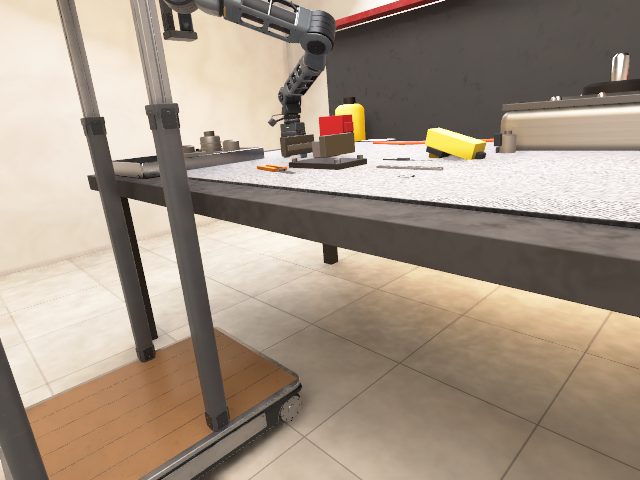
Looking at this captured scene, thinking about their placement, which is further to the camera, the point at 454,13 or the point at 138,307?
the point at 454,13

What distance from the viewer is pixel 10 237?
9.776 ft

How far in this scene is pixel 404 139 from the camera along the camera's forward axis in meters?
2.446

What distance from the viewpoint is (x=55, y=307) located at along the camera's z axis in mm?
2347

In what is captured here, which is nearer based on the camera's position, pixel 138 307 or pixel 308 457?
pixel 308 457

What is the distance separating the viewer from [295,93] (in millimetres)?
1494

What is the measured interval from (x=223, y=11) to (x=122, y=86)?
2.686 meters

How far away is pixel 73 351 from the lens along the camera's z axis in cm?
184.7

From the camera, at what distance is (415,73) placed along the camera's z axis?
2284 mm

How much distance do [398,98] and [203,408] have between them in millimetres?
1983

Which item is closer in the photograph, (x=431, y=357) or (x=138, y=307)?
(x=138, y=307)

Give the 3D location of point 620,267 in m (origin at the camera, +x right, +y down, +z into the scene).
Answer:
(0.299, 0.027, 0.401)

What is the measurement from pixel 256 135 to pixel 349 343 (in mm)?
3133

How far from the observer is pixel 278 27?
46.30 inches

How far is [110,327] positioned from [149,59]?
1.631 meters

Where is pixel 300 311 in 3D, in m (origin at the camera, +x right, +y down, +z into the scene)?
(-0.099, 0.365, 2.055)

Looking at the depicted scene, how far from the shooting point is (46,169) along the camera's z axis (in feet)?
10.065

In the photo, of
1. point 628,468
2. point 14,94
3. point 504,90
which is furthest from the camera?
point 14,94

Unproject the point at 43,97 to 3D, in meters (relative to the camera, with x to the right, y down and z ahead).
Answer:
(-2.049, -1.056, 2.985)

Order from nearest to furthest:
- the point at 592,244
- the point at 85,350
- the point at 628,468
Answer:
the point at 592,244
the point at 628,468
the point at 85,350

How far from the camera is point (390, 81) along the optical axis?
94.99 inches

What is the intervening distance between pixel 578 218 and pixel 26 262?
363.0cm

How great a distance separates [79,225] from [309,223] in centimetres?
320.9
